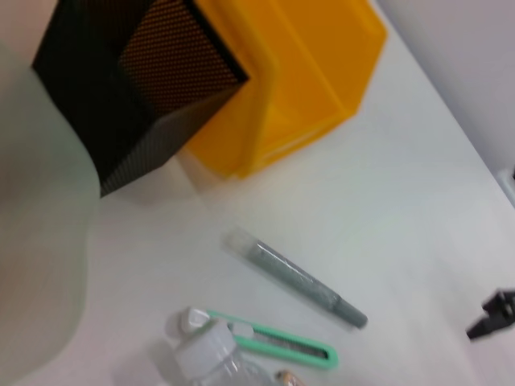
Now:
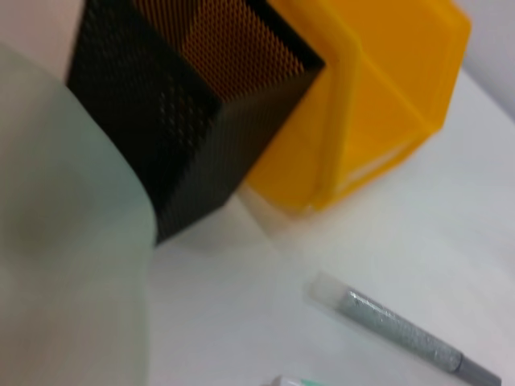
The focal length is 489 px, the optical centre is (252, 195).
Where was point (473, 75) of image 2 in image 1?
[415, 45]
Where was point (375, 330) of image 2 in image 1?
[274, 274]
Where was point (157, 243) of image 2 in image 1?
[103, 196]
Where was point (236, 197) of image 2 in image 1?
[174, 158]
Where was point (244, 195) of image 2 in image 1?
[181, 156]
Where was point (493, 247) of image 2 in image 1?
[389, 211]
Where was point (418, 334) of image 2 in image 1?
[306, 280]
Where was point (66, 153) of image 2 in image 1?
[31, 126]
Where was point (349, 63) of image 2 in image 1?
[270, 76]
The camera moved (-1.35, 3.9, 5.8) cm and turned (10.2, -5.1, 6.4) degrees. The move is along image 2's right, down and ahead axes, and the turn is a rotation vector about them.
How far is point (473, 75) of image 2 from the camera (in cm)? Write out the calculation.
Match in image 1: (415, 45)
Lens distortion: small
With the camera's turn undone = (415, 45) rotated by (-10.2, 5.1, -6.4) degrees = (444, 114)
Parallax in y = 114 - 75 = 39 px
Pixels from centre = 114 - 195 = -81 px
Depth = (focal length * move down - pixels from centre * move ahead) / parallax = (489 * 3.9 - (-81) * 5.8) / 39 = (1907.1 - (-469.8)) / 39 = 2376.9 / 39 = 60.9 cm
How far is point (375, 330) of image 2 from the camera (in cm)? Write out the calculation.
Match in image 1: (274, 274)
Lens distortion: small
With the camera's turn undone = (274, 274) rotated by (-10.2, 5.1, -6.4) degrees = (334, 362)
Parallax in x = 334 - 375 = -41 px
Pixels from centre = 334 - 252 = 82 px
Depth = (focal length * move right - pixels from centre * move ahead) / parallax = (489 * (-1.35) - 82 * 5.8) / (-41) = (-660.15 - 475.6) / (-41) = -1135.75 / (-41) = 27.7 cm
